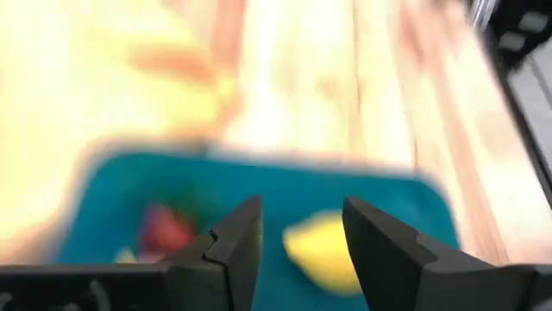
The spot at pixel (x=537, y=251) appears at a camera distance of 23.6 centimeters.
distance from the spot at pixel (x=316, y=85) to the spot at pixel (x=61, y=34) is roughly 22.0 centimeters
Relative to the camera, the spot at pixel (x=61, y=34) sits at a depth of 22.6 centimeters.
The spot at pixel (x=232, y=271) sits 6.2 centimeters from the camera.
The spot at pixel (x=316, y=85) appears at a camera distance of 26.7 centimeters.
